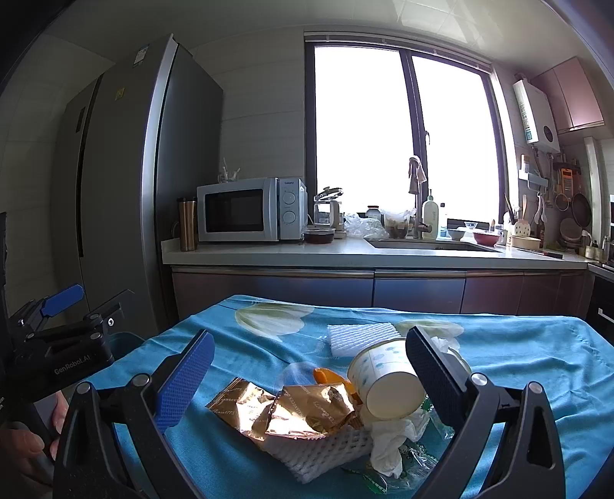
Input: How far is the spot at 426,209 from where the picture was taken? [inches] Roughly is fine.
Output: 43 inches
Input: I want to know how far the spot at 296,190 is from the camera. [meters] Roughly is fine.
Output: 0.87 meters
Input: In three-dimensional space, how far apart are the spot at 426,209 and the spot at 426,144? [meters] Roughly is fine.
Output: 0.49 meters
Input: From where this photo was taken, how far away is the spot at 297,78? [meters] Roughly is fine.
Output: 1.08 meters
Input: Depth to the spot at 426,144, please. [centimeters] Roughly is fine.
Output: 120 centimeters
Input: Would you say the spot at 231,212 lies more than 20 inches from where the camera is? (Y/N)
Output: Y
